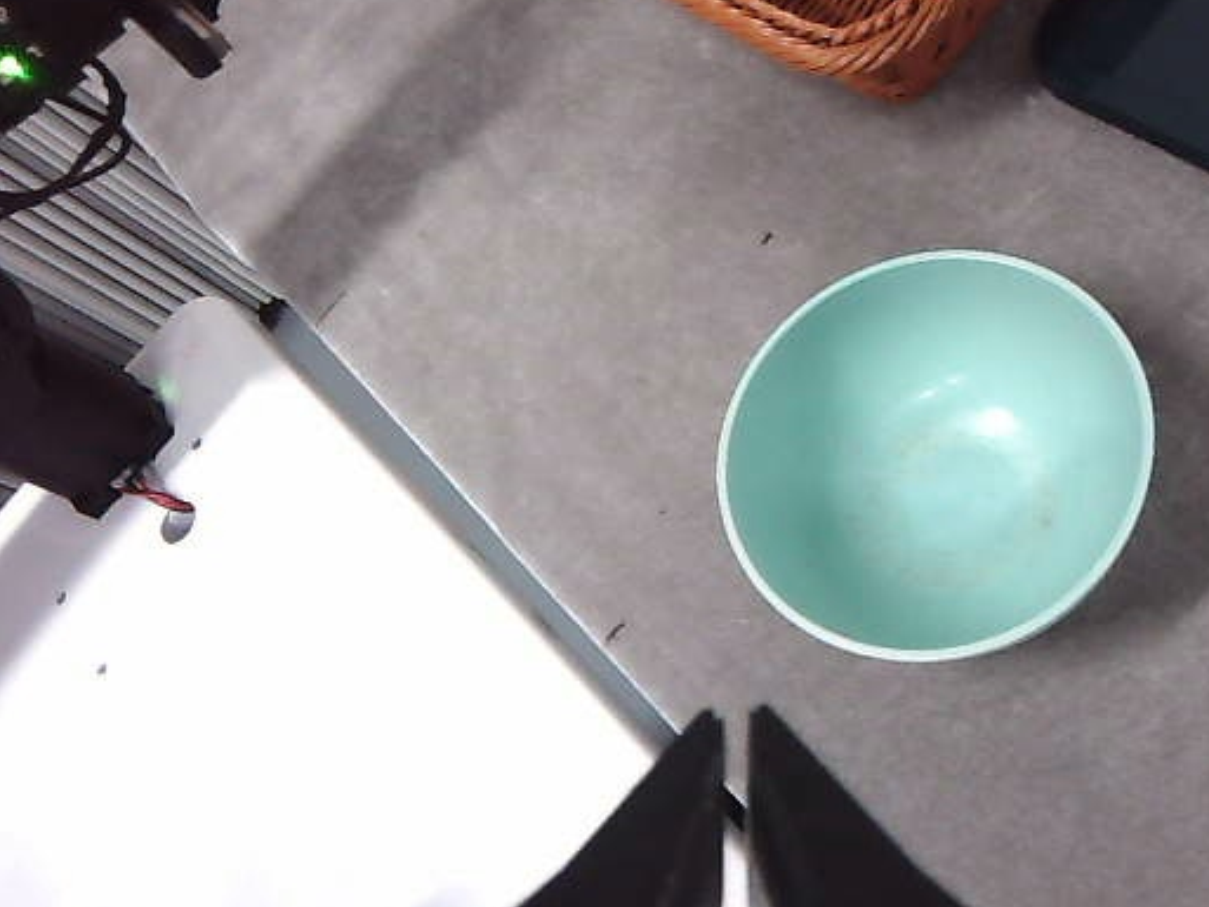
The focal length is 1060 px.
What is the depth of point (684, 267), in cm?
41.0
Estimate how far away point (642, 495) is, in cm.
38.3
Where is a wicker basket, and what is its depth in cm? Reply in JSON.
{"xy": [882, 22], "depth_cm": 33.5}
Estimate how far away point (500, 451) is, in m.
0.413
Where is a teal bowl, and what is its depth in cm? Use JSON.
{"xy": [934, 455], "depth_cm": 34.3}
